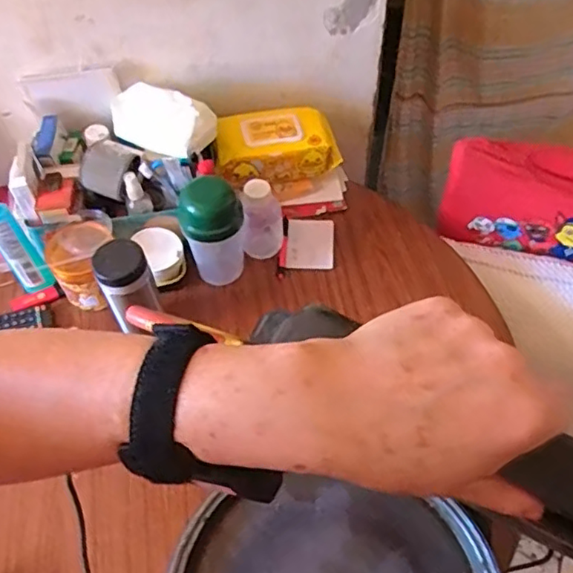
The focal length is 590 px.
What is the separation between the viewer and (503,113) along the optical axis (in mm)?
1316

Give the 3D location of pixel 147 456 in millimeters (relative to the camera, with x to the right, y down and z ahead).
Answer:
(-62, 75, 261)

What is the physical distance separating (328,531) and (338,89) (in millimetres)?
680

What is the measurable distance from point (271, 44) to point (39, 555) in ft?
2.469

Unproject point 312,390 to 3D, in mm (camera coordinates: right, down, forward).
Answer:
(11, 44, 245)

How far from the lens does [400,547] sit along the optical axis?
2.073ft

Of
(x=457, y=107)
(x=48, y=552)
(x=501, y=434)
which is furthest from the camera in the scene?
(x=457, y=107)

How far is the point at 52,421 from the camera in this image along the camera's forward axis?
264 mm

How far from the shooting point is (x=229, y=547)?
636 millimetres

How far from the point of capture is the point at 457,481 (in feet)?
0.853

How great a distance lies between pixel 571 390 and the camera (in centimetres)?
94.6

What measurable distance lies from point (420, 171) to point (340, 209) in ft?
1.769

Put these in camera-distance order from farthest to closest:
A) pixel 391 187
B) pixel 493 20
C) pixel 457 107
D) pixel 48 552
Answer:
pixel 391 187 → pixel 457 107 → pixel 493 20 → pixel 48 552

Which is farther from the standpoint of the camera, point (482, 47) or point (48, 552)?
point (482, 47)

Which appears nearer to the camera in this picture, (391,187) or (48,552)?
(48,552)

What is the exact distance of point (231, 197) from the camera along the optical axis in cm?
78.5

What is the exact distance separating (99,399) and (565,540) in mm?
301

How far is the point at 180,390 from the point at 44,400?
66 mm

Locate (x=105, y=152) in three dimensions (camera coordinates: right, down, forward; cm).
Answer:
(-26.3, -19.4, 85.4)

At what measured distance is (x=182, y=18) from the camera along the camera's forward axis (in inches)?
32.78

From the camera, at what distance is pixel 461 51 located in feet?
3.809

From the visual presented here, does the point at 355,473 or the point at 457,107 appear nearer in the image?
the point at 355,473

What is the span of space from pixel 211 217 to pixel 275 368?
0.548 meters
